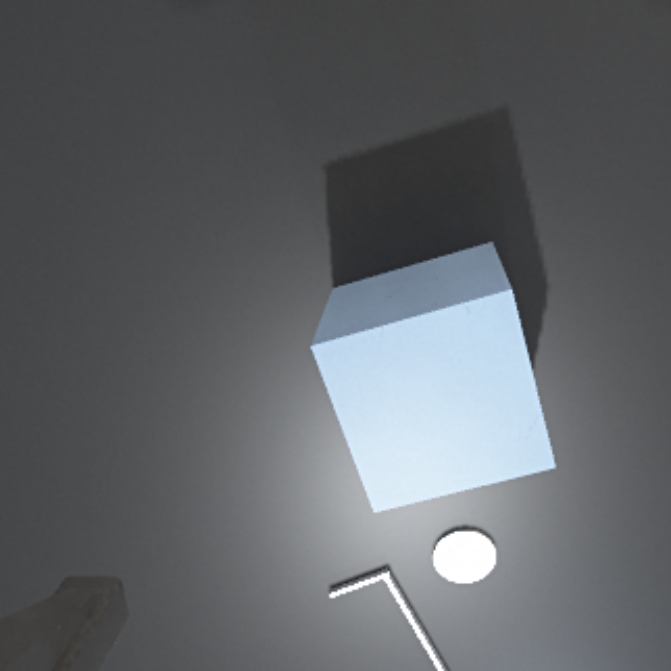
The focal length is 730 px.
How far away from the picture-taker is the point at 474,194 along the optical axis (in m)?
0.210

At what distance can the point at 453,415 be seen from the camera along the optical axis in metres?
0.179

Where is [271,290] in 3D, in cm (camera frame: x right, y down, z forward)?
(-1.9, -1.3, 22.6)

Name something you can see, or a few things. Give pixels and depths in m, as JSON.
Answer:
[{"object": "cube", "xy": [432, 380], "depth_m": 0.177}, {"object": "coin", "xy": [463, 555], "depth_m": 0.249}, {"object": "hex key", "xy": [407, 611], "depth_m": 0.259}]

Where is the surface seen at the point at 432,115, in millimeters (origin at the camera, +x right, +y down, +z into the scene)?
(27, -60, 204)

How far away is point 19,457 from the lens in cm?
25.6

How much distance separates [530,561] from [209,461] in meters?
0.119

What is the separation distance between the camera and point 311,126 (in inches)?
8.22

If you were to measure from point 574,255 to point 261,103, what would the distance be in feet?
0.322

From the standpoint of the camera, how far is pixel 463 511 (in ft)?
0.806

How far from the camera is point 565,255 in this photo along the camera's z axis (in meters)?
0.212

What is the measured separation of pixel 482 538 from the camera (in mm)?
246

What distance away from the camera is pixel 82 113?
21.5cm
